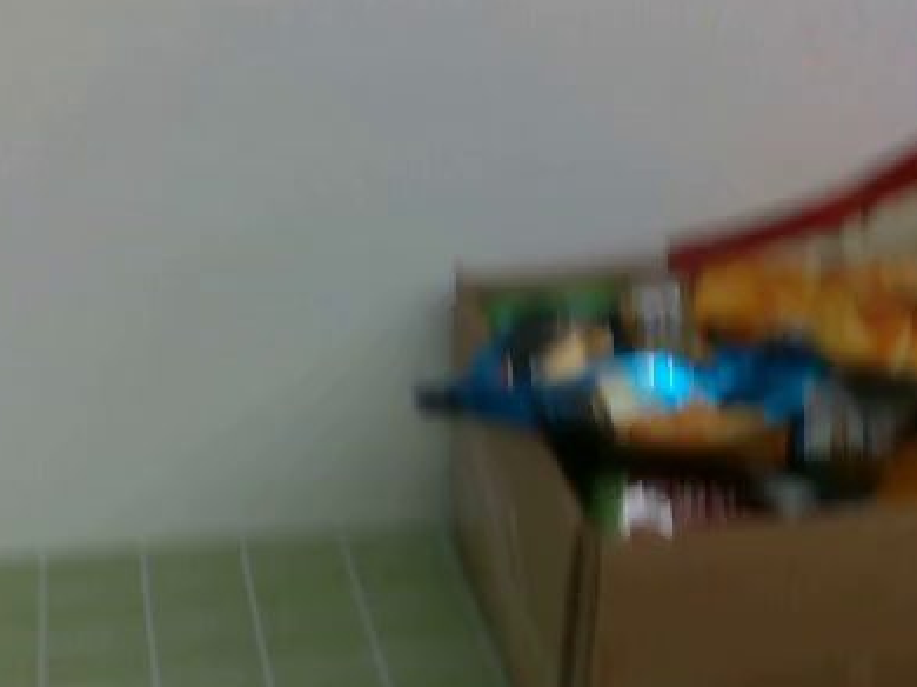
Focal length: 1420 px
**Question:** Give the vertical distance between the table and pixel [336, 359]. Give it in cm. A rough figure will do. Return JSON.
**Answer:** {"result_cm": 10}

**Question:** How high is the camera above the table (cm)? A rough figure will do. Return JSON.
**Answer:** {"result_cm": 40}

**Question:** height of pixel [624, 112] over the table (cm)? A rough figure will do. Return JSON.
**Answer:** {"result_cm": 21}

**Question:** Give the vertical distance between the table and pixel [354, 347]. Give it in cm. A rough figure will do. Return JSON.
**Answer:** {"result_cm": 10}

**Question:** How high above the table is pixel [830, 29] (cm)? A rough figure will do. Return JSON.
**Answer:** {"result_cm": 23}

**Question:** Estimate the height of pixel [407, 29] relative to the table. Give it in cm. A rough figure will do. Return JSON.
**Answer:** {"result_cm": 25}

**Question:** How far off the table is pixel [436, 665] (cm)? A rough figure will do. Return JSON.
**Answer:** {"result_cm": 0}

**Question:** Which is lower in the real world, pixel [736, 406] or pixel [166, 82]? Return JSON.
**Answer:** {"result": "pixel [736, 406]"}

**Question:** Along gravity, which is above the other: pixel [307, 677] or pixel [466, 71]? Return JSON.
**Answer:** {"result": "pixel [466, 71]"}

